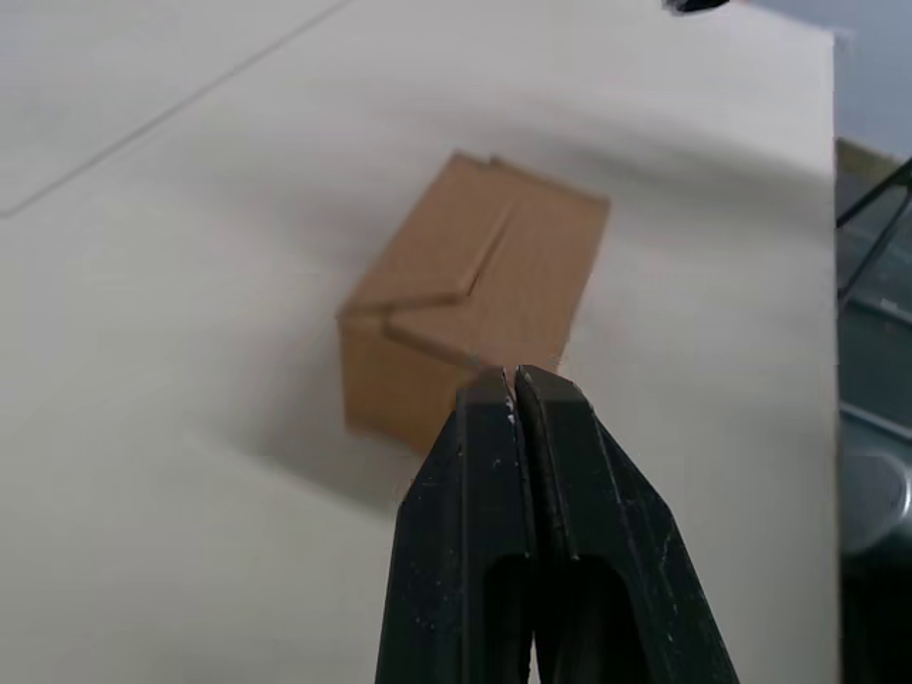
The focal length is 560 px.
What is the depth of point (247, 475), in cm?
19.5
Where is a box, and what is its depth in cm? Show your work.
Position in the image: (473, 291)
Edges: (368, 273), (564, 345)
Apparent size = √((564 − 368)² + (345 − 273)²) = 209 px
True size ≈ 6.8 cm
Depth = focal length × true size ÷ apparent size = 560 × 6.8 ÷ 209 = 18.2 cm
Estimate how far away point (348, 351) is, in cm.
18.2
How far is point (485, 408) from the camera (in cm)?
7.5
